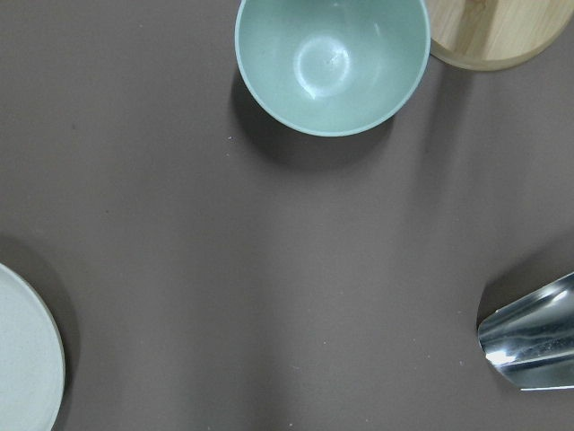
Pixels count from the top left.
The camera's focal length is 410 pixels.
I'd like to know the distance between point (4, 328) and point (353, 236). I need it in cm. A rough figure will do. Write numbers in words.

thirty-one centimetres

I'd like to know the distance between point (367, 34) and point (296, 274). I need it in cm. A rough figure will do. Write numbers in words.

twenty centimetres

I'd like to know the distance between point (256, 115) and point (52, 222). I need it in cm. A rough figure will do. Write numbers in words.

twenty centimetres

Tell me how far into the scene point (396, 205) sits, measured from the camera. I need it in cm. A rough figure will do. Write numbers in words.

thirty-five centimetres

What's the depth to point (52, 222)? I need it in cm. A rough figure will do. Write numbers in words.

thirty-five centimetres

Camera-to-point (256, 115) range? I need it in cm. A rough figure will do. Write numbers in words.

thirty-five centimetres

